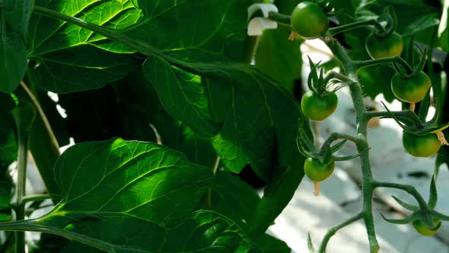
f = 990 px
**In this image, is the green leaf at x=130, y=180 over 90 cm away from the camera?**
no

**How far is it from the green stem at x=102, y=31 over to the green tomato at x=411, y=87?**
Somewhere around 20.2 cm.

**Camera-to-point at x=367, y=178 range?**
The camera is 58.8 cm from the point at x=367, y=178.

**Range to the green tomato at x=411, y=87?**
Estimated at 60.8 cm.

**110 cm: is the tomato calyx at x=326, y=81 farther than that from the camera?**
no

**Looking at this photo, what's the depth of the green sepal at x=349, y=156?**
Estimated at 56.7 cm.

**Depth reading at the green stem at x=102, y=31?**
About 64.6 cm.

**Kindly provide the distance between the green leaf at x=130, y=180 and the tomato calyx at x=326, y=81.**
That's roughly 14.0 cm.

